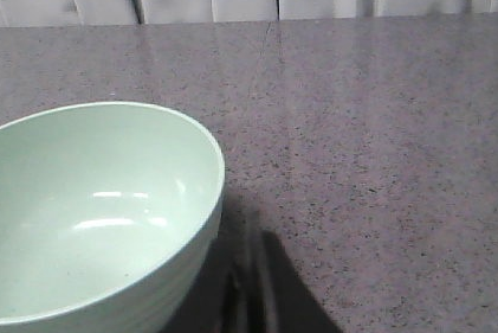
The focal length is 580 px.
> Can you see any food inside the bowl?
No, it's empty.
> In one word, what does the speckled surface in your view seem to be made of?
Stone
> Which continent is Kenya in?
Africa
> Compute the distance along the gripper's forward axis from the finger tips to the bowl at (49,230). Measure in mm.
275 mm
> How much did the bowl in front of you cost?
I can't tell from a photo.
